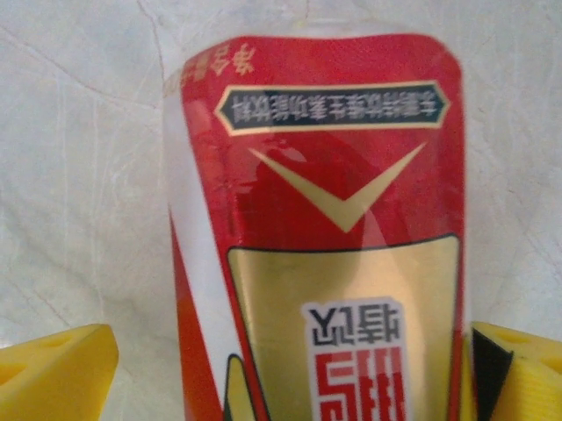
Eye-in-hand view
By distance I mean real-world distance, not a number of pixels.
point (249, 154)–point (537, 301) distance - 13.3 centimeters
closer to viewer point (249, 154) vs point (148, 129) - Point (249, 154)
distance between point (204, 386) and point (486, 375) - 6.3 centimeters
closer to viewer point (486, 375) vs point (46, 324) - Point (486, 375)
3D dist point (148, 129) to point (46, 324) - 7.3 centimeters
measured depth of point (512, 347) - 7.3 centimeters
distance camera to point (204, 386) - 6.2 centimeters
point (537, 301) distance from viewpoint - 12.9 centimeters
